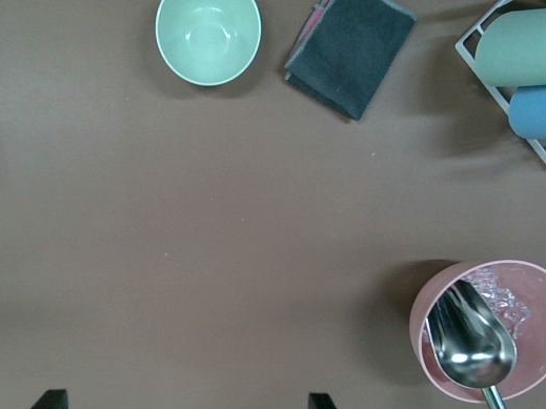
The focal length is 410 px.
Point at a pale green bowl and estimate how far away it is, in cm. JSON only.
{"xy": [207, 37], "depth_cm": 49.7}
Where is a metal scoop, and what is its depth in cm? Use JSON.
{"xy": [476, 352], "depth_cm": 53.3}
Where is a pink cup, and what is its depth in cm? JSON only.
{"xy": [529, 281], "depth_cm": 52.8}
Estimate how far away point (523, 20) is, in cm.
43.4
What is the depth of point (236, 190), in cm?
55.3
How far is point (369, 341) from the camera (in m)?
0.609
